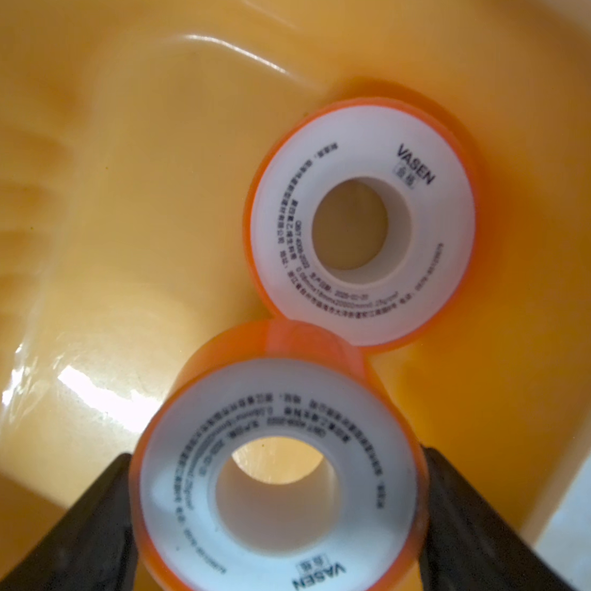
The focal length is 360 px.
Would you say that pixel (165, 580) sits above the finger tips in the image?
No.

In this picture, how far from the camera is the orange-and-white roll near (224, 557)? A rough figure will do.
0.08 metres.

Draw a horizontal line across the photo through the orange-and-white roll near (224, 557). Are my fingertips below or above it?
Above.

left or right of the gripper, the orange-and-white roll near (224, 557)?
Left.

